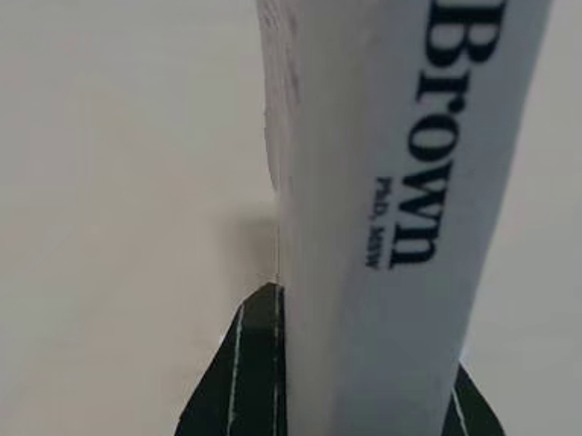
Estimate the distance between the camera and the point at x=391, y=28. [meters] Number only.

0.043

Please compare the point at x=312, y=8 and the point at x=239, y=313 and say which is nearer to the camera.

point at x=312, y=8

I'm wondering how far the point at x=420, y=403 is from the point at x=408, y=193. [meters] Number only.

0.021

